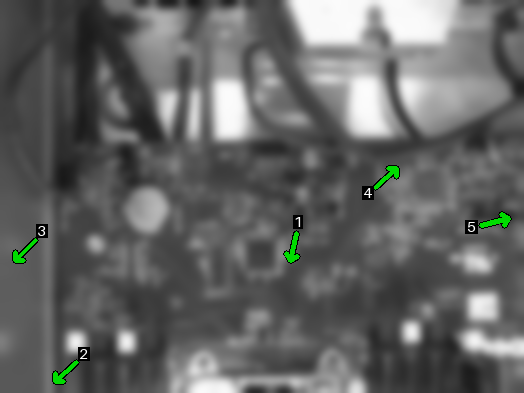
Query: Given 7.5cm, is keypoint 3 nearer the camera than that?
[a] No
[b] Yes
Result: [a] No
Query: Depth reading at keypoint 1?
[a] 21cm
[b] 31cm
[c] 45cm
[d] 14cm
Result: [a] 21cm
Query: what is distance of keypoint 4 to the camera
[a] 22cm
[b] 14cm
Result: [a] 22cm
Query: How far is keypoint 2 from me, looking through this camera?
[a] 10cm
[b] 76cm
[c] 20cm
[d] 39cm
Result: [c] 20cm
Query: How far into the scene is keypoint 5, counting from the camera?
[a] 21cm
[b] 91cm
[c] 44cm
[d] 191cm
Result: [a] 21cm
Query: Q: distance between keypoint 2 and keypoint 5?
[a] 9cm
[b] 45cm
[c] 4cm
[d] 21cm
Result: [d] 21cm
